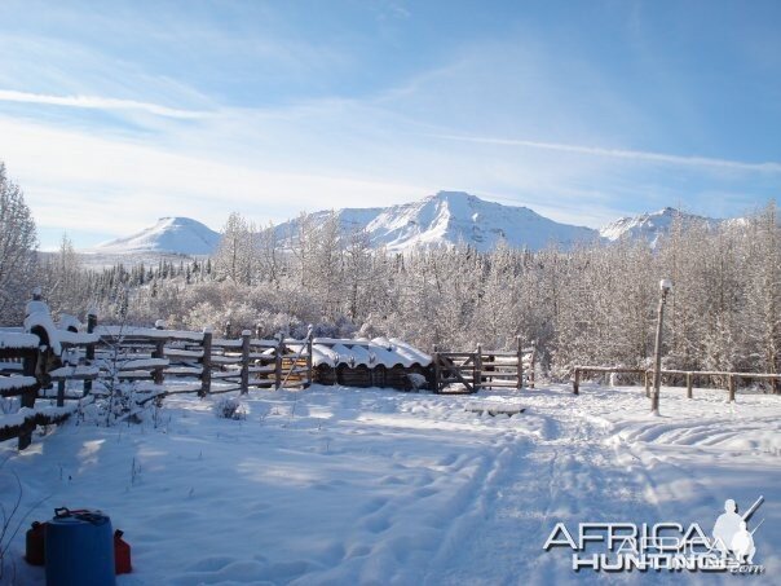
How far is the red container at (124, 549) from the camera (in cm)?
365.8
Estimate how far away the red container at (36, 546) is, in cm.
356.1
